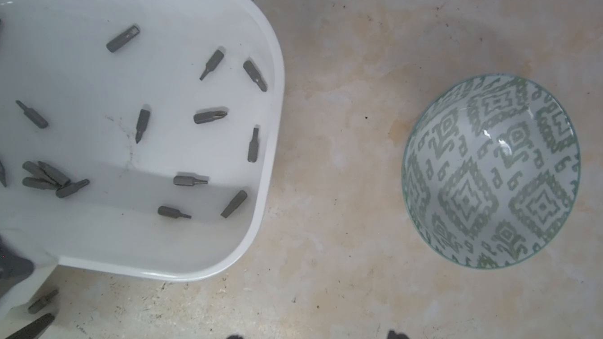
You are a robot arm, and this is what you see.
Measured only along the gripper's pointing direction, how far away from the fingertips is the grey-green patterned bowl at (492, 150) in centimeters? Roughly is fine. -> approximately 16 centimetres
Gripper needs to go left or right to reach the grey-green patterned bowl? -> right
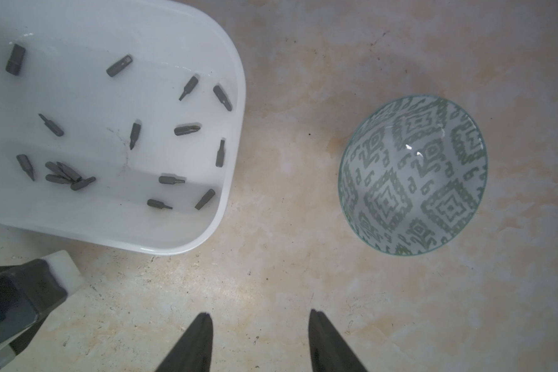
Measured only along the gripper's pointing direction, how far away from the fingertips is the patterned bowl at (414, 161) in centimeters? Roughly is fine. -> approximately 14 centimetres
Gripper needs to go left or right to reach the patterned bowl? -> right
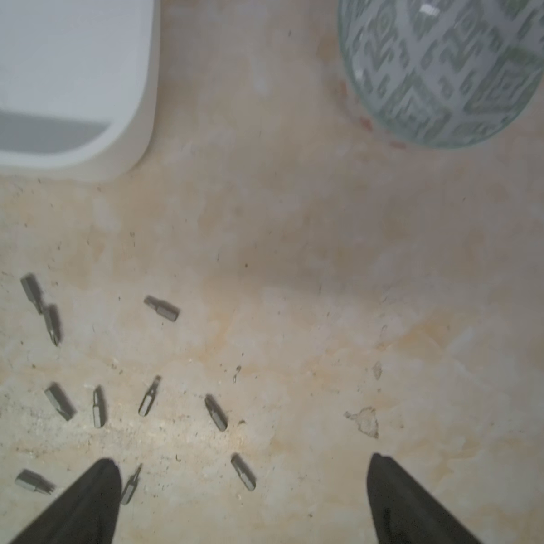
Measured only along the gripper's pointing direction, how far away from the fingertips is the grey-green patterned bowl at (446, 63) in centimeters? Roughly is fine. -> approximately 18 centimetres
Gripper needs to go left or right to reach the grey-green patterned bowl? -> right
